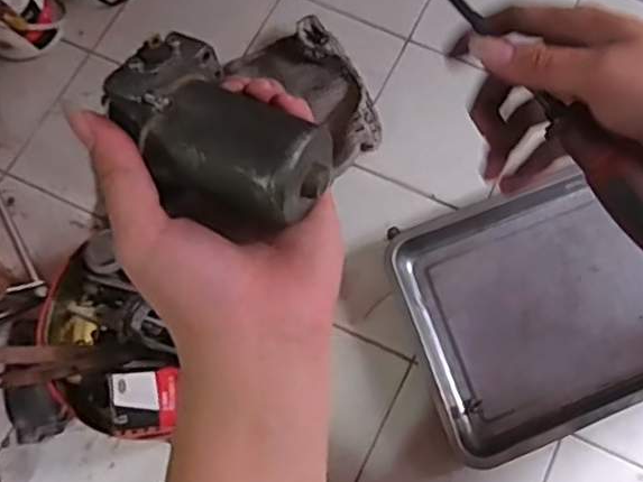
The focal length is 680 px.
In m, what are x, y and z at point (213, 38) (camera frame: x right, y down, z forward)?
(-0.144, -0.286, 0.999)

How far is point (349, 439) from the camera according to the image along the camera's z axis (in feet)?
2.726

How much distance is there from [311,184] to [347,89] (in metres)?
0.636

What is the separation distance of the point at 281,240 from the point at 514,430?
21.52 inches

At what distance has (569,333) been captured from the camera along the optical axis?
0.805m

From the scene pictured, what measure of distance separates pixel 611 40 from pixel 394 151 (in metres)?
0.610

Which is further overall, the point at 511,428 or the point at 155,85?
the point at 511,428

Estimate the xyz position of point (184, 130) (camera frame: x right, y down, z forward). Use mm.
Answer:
(-57, -49, 316)

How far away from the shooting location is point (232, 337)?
0.305 metres

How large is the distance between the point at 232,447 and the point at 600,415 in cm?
58.6

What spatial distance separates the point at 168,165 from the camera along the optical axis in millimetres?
324

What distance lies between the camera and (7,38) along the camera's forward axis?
1.005 metres

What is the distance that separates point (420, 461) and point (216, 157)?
0.602m

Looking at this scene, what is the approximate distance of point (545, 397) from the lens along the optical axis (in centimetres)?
78.5

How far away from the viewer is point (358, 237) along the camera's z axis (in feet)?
2.975

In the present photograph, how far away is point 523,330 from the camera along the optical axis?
2.644 ft

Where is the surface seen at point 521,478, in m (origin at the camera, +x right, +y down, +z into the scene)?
(0.231, 0.274, 0.781)

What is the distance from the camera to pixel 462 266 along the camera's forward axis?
33.43 inches

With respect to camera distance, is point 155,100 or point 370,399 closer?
point 155,100

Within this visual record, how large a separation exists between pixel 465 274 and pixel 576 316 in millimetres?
148
